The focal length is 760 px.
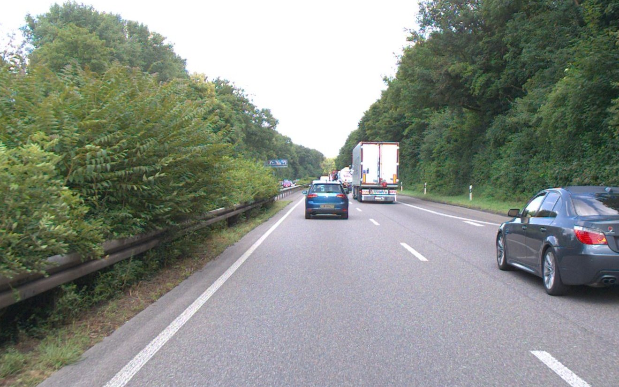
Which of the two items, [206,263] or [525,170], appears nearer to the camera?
[206,263]

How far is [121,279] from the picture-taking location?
9760 mm

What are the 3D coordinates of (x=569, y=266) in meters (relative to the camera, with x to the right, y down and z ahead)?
(3.23, 0.86, 9.27)

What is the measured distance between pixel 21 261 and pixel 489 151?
5020cm

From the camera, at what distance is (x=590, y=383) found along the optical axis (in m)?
5.73

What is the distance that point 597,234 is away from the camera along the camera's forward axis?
28.9 feet

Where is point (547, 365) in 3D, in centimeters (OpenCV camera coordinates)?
(202, 139, 638)

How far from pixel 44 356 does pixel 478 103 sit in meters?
56.4

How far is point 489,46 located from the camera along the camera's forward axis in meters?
54.2

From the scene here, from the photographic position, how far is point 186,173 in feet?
38.6

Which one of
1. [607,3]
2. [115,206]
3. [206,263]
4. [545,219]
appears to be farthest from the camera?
[607,3]

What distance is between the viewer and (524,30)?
4073cm

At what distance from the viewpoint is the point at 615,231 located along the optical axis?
8.68 m

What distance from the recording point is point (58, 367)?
624cm

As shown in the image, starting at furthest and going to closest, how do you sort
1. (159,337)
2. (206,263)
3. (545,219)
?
(206,263), (545,219), (159,337)

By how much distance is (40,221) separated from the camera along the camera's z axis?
21.5ft

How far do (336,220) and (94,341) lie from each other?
21567mm

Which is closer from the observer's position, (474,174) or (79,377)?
(79,377)

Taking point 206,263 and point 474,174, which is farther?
point 474,174

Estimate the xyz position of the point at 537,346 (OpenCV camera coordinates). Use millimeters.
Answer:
(2131, 1370, 7035)

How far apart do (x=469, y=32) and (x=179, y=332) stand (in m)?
50.0

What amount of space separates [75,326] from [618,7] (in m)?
31.5

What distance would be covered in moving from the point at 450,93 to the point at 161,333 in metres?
49.9
